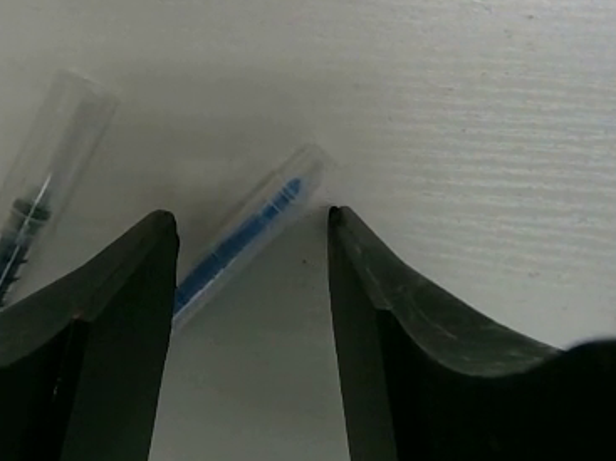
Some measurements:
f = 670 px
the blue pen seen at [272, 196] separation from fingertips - 0.8 cm.
